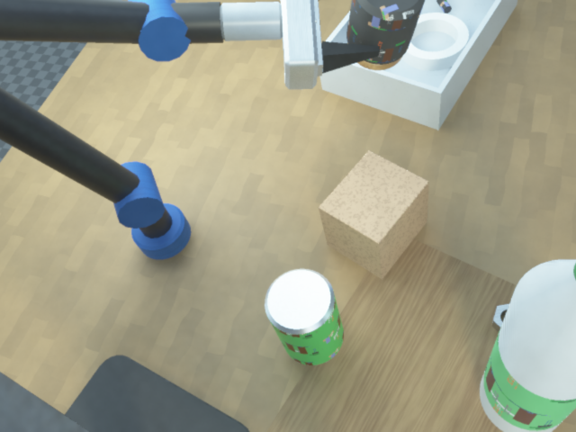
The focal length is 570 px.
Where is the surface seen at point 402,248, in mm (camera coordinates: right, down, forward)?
(145, 41, 708)

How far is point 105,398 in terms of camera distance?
2.216ft

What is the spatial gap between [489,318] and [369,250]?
161mm

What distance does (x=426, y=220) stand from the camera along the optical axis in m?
0.729

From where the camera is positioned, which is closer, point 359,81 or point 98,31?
point 98,31

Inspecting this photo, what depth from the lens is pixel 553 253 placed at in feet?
2.234

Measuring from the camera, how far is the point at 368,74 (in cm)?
80.6

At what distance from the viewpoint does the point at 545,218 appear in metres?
0.708

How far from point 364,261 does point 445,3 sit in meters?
0.503

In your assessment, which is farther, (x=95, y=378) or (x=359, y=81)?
(x=359, y=81)

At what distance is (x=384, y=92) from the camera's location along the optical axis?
81.7cm

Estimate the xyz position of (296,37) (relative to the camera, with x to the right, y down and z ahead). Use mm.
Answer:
(9, -189, 597)

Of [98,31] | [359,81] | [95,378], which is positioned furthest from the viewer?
[359,81]

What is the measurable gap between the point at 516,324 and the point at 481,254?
0.299m

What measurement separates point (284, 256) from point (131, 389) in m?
0.245

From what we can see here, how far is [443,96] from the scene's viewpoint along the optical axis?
2.518 ft

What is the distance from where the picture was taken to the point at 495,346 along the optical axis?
1.647ft

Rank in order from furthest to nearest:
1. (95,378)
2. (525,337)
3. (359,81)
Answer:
(359,81)
(95,378)
(525,337)

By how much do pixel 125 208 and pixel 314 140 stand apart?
0.304 metres

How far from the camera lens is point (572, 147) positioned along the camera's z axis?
0.758 meters

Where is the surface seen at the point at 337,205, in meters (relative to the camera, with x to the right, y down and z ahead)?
(0.058, -0.012, 0.663)

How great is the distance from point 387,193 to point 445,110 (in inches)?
8.59
